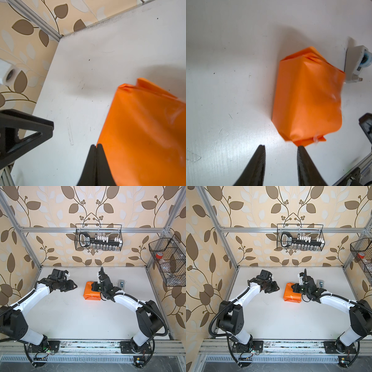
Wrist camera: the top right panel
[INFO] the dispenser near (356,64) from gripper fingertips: 38.8 centimetres.
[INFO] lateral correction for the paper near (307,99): Right by 5.1 centimetres.
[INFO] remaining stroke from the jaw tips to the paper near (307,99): 10.9 centimetres.
